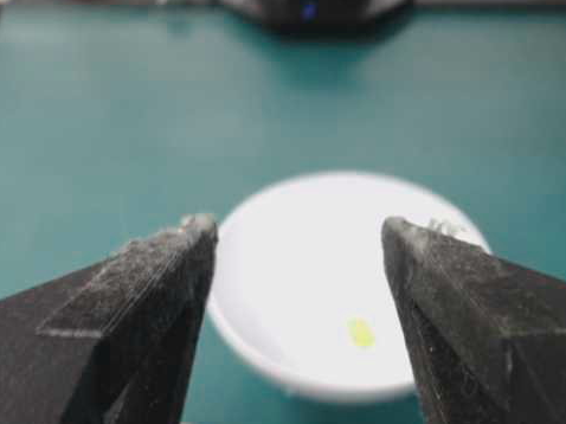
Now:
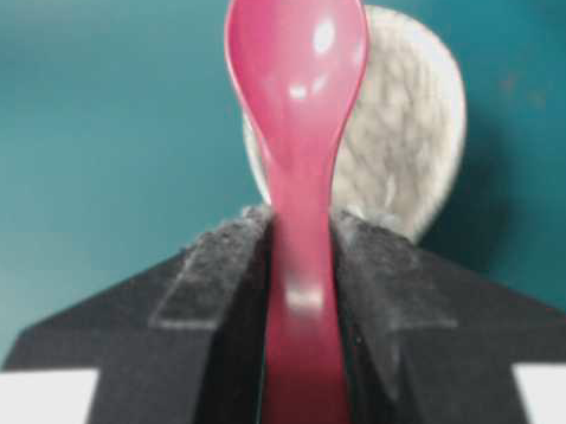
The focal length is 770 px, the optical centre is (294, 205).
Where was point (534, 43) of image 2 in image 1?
out of view
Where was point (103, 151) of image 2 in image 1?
out of view
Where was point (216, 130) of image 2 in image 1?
out of view
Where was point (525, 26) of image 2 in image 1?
out of view
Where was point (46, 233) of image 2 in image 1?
out of view
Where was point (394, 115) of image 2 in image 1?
out of view
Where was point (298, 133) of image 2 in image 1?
out of view
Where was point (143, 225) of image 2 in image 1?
out of view
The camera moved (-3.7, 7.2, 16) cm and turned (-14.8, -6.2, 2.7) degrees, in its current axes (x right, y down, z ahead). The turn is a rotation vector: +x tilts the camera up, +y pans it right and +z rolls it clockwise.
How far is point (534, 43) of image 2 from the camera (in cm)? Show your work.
Match in image 1: out of view, so can't triangulate
Depth ≈ 26.4 cm
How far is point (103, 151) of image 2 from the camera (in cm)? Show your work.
Match in image 1: out of view, so can't triangulate
Depth ≈ 25.6 cm
